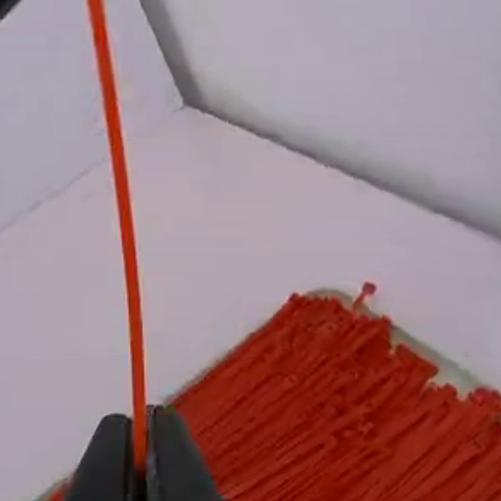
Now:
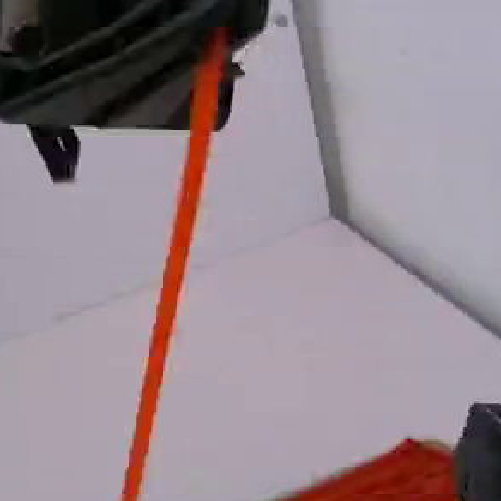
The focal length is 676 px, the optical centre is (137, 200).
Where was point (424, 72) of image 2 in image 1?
out of view
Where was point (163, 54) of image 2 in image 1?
moved
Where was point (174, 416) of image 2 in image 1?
[68, 340]
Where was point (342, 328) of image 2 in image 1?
[215, 210]
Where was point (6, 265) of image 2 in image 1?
out of view
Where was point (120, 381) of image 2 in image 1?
[8, 321]
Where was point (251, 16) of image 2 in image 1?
moved
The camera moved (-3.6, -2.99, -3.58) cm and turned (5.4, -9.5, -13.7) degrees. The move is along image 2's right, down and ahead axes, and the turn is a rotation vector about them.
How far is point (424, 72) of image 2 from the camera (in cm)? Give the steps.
In image 1: out of view, so can't triangulate
Depth by eye: about 70.8 cm
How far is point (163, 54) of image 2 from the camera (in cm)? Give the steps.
In image 1: it moved, so can't triangulate
Depth by eye: about 12.7 cm
